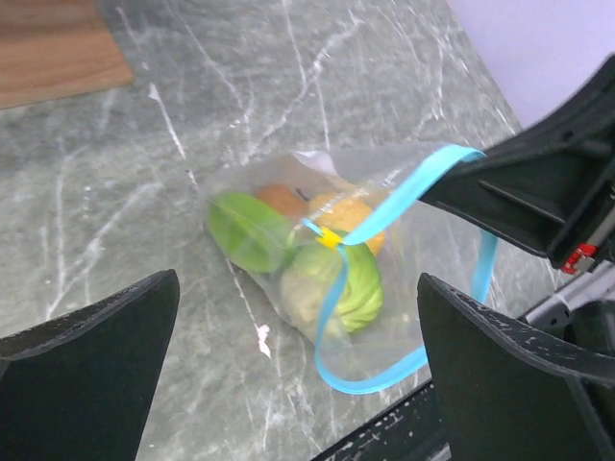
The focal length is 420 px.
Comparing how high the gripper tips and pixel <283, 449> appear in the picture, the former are higher.
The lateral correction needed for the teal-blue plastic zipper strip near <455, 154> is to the right.
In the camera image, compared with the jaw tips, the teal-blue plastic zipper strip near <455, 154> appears higher.
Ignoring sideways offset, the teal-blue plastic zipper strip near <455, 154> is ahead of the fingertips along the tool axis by 10cm.
